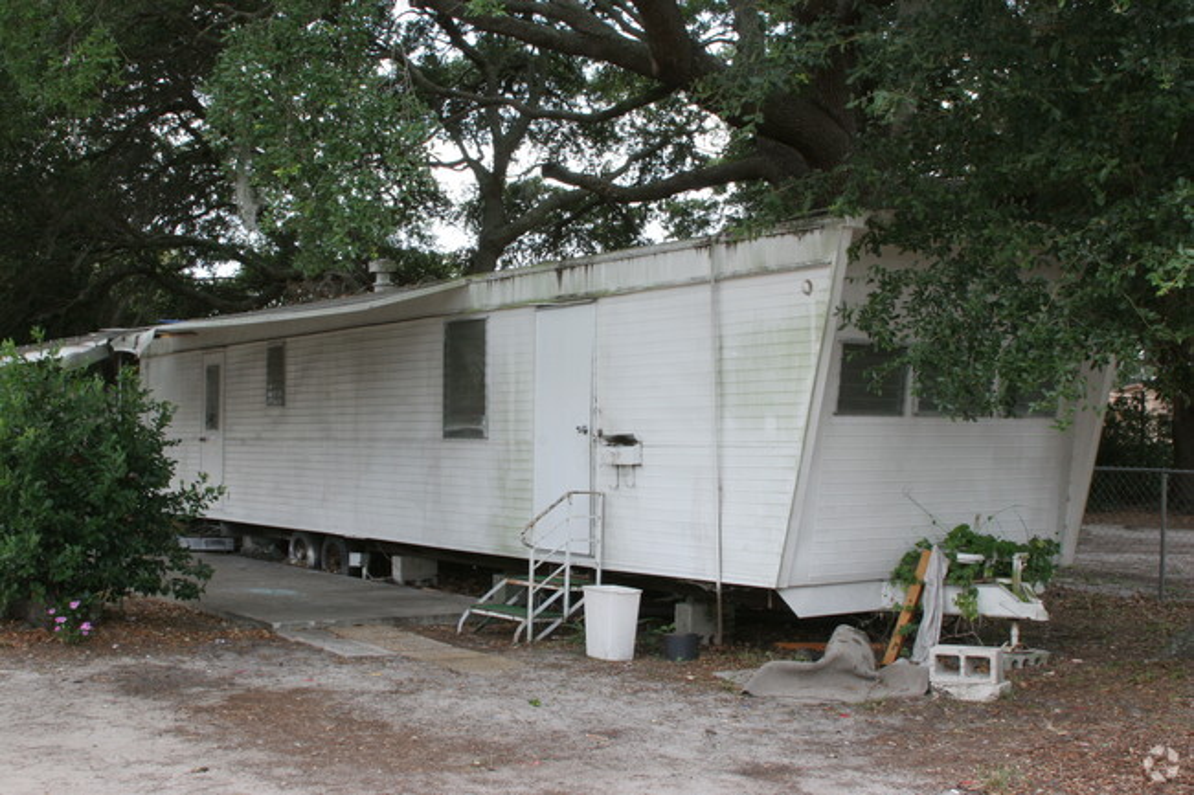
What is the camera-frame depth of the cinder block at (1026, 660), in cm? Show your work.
Edges: (1003, 661), (1049, 656)
True span parallel to the image plane ≈ 31.5 cm
Span in pixels = √((1049 - 1003)² + (661 - 656)²) = 46 px
Focal length ≈ 1210 px
Distance from the camera = focal length × true span / span in pixels = 1210 × 31.5 / 46 = 828.6 cm
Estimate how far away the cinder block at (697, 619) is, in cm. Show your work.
Edges: (704, 602), (705, 643)
True span parallel to the image plane ≈ 29.8 cm
Span in pixels = √((705 - 704)² + (643 - 602)²) = 41 px
Distance from the camera = focal length × true span / span in pixels = 1210 × 29.8 / 41 = 879.5 cm
